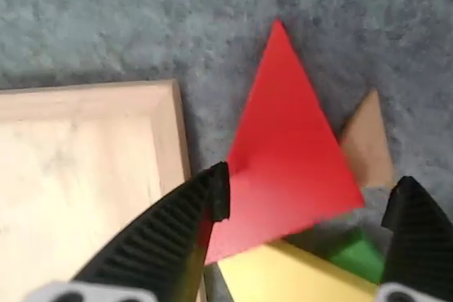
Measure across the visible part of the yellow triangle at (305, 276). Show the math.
Real size ≈ 5.2 cm
Edge pixels: (223, 276), (356, 276)
Size in pixels = 356 − 223 = 133 px
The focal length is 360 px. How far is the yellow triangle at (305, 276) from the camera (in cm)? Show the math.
Distance = focal length × real size ÷ size in pixels = 360 × 5.2 ÷ 133 = 14.1 cm
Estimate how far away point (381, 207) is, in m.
0.146
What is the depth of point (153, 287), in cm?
7.8
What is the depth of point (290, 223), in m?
0.133
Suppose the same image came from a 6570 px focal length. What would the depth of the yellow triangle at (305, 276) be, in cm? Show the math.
Distance = focal length × real size ÷ size in pixels = 6570 × 5.2 ÷ 133 = 256.9 cm
